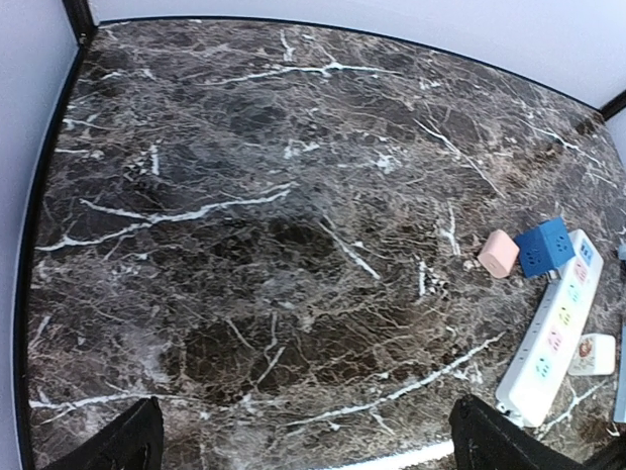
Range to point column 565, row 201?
48.3 centimetres.
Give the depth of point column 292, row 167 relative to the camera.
37.8 centimetres.
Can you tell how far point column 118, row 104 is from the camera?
35.5 centimetres.
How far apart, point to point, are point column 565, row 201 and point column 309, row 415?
52.5 centimetres.
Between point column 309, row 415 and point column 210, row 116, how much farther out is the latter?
7.7 centimetres.
